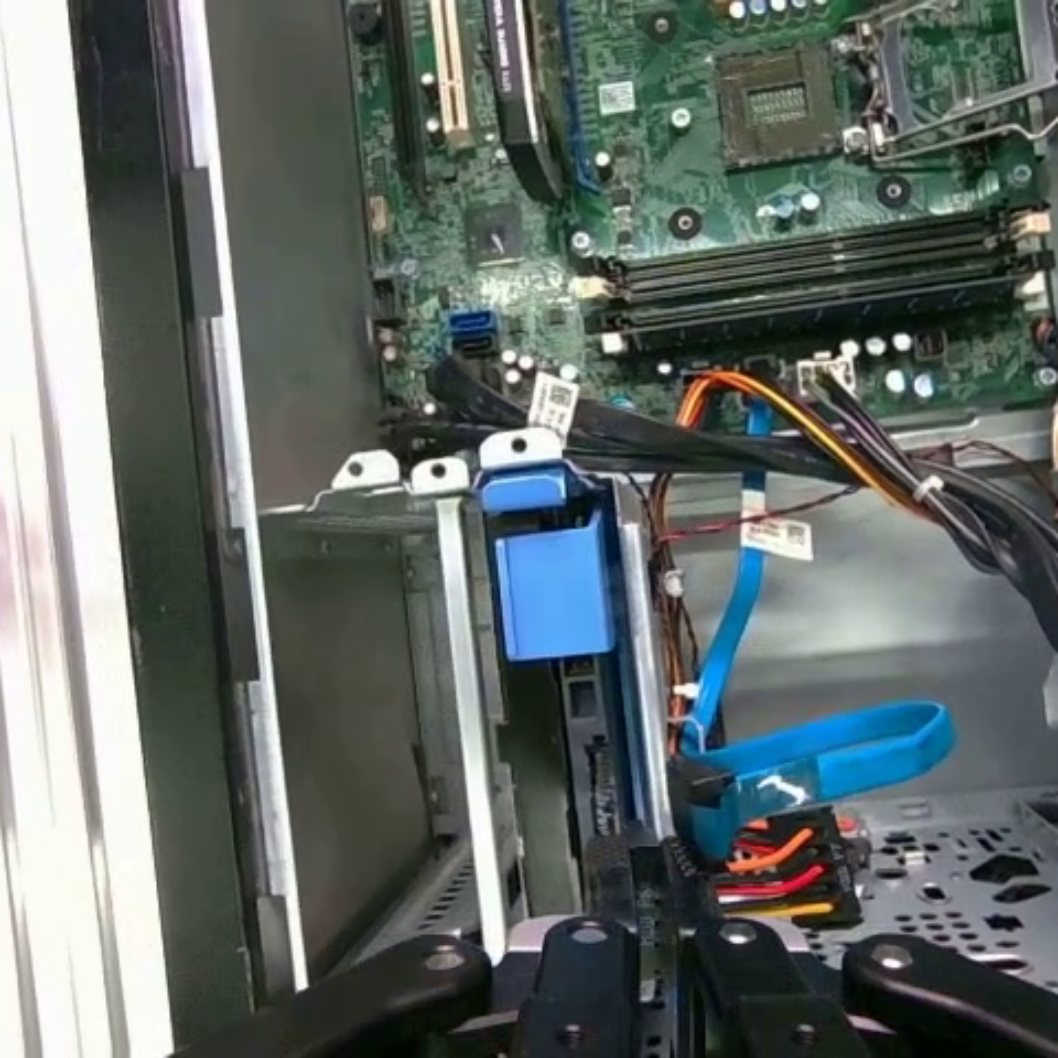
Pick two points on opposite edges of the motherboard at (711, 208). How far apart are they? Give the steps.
True size ≈ 24.5 cm
Endpoints: (366, 208), (1041, 208)
Apparent size = 1041 − 366 = 675 px
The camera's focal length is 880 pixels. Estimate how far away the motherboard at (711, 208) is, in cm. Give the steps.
Distance from the camera = focal length × true size ÷ apparent size = 880 × 24.5 ÷ 675 = 31.9 cm
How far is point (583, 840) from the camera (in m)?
0.19
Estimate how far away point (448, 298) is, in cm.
33.4
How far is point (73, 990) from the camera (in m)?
0.37
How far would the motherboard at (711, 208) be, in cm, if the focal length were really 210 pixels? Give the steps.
Distance from the camera = focal length × true size ÷ apparent size = 210 × 24.5 ÷ 675 = 7.6 cm
